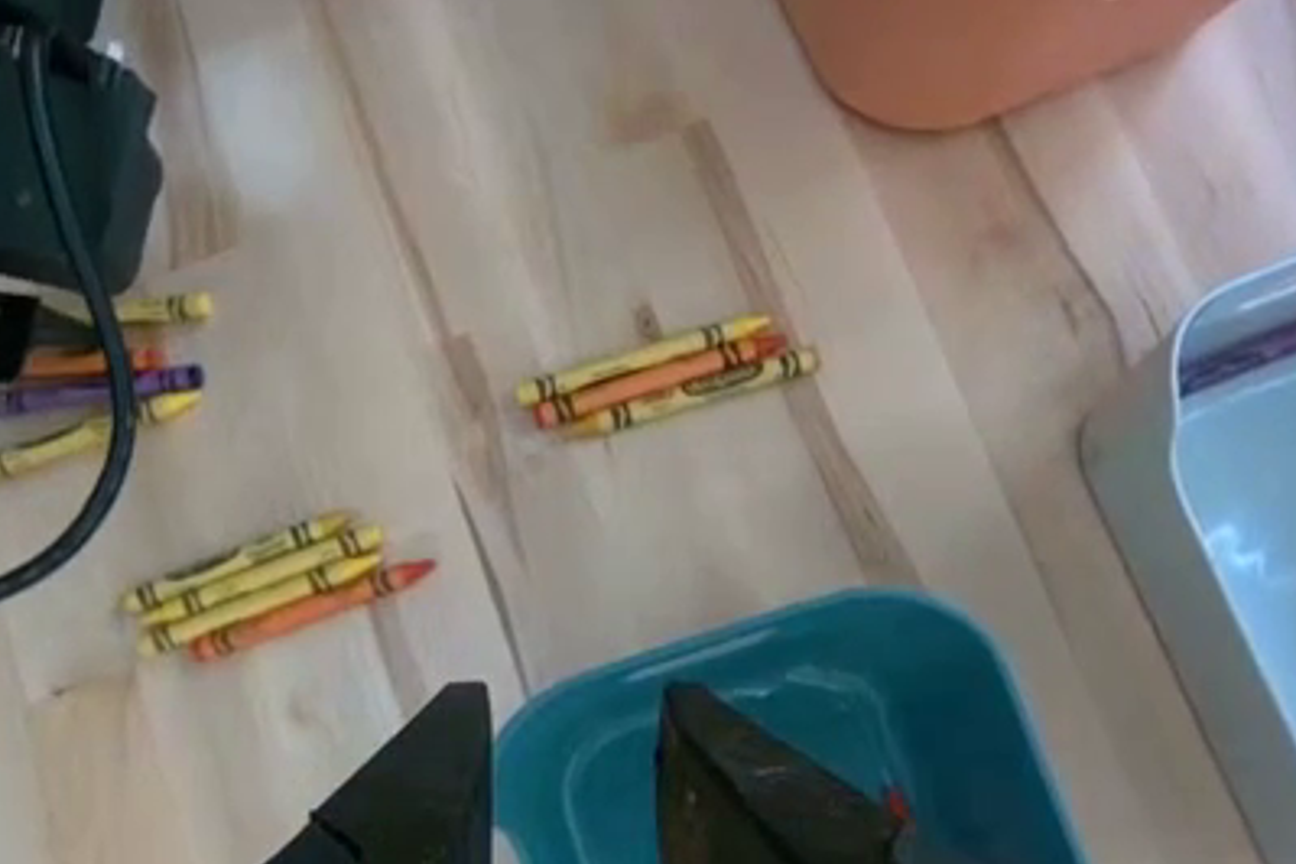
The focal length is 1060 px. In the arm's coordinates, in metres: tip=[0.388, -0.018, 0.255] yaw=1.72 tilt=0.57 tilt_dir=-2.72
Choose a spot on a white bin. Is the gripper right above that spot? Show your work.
White bin: pixel (1287, 589)
Spot straight below the gripper: (656, 761)
Gap right in the picture ≈ 0.204 m
Gap up in the picture ≈ 0.054 m
Picture right, in the arm's axes = (cos(yaw), sin(yaw)) = (cos(1.72), sin(1.72)) = (-0.149, 0.989)
Picture up, in the arm's axes = (-sin(yaw), cos(yaw)) = (-0.989, -0.149)
Move = gap right × picture right + gap up × picture up = 0.204 × (-0.149, 0.989) + 0.054 × (-0.989, -0.149) = (-0.084, 0.194) m
New position = tip + move = (0.388, -0.018) + (-0.084, 0.194) = (0.304, 0.176) m
Distance to move = √((-0.084)² + 0.194²) = 0.211 m
Lined up (within 0.02 m)? 0.211 ≥ 0.02, so no
